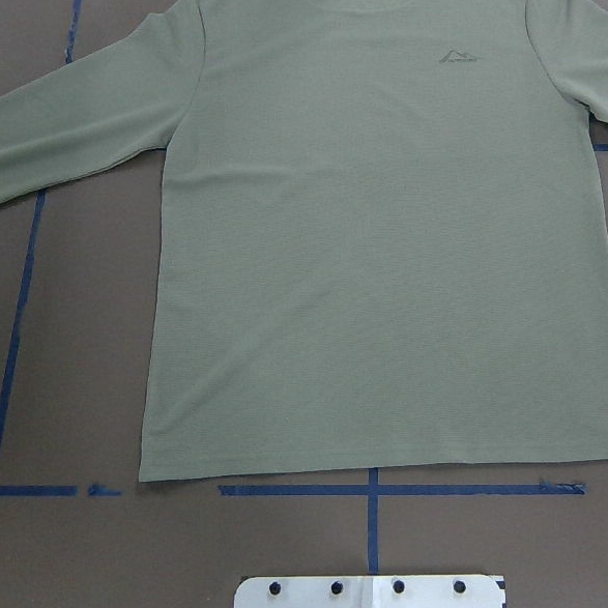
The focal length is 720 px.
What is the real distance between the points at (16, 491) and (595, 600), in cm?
60.3
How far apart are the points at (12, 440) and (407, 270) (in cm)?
46.0
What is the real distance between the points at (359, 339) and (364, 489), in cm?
15.9
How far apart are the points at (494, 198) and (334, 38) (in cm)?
30.1
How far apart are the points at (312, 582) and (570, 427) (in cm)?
31.0
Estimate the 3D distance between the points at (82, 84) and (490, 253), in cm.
55.9
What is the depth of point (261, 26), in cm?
96.0
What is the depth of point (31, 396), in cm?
78.8
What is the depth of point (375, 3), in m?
0.972
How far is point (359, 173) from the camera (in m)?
0.883
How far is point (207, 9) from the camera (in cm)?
95.6
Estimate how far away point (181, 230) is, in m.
0.852
